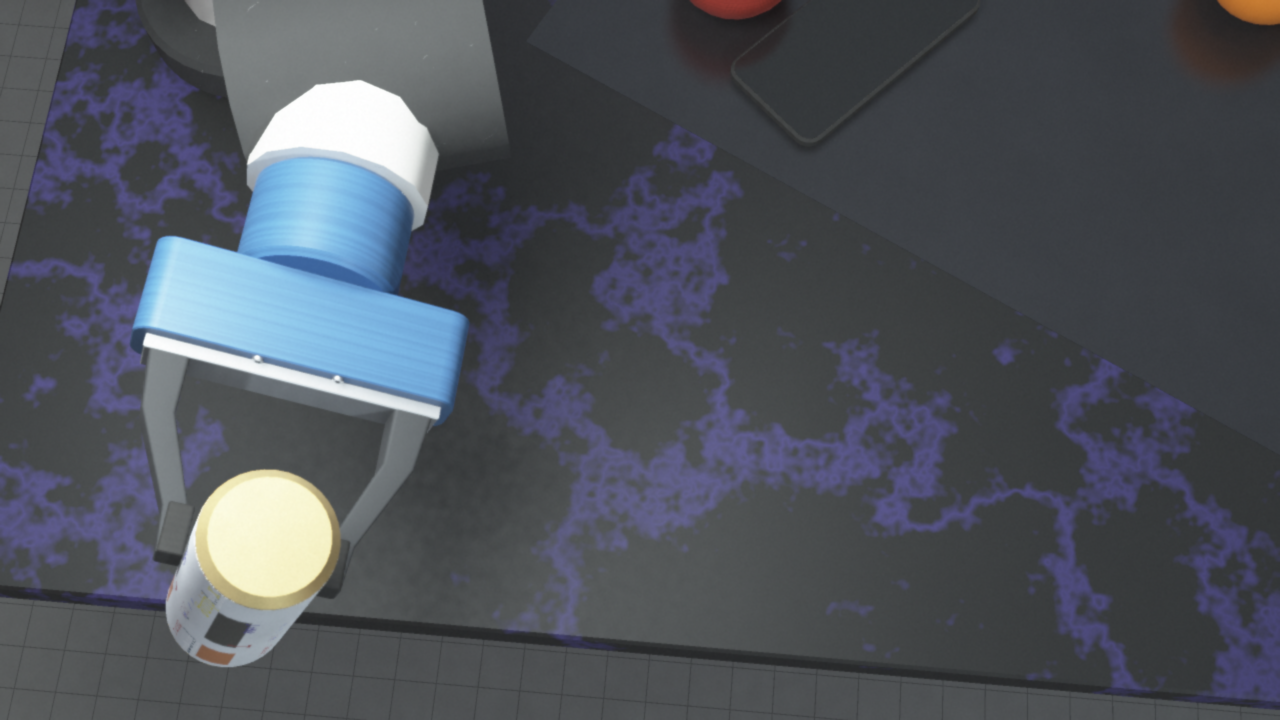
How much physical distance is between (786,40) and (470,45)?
34.5 centimetres

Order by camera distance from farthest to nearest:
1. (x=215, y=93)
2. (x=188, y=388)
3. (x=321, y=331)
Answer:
(x=215, y=93)
(x=188, y=388)
(x=321, y=331)

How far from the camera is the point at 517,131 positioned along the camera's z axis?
975 mm

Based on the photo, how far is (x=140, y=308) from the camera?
64.9 cm

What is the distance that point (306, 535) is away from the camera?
58.5 cm

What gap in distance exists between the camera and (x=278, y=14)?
0.69 metres

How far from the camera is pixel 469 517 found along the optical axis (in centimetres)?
89.0

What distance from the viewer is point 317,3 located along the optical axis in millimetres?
689

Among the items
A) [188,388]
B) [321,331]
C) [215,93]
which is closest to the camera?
[321,331]

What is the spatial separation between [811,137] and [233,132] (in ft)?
1.17

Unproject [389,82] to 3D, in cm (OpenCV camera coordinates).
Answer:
(-10.9, -12.1, 69.0)

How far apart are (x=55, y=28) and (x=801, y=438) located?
3.764 ft

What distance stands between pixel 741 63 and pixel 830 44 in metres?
0.06

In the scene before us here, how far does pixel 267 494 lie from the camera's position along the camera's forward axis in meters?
0.59

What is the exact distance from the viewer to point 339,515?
2.923 feet

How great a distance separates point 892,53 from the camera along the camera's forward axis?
0.98 meters

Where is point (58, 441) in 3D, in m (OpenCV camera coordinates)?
(-0.334, 0.047, 0.907)

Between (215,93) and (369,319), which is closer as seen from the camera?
(369,319)

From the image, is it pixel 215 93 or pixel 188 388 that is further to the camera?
pixel 215 93

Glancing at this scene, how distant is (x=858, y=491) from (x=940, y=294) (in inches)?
5.21

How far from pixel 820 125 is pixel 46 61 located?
1051 mm

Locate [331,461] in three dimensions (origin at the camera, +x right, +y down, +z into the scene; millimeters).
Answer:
(-176, 58, 902)
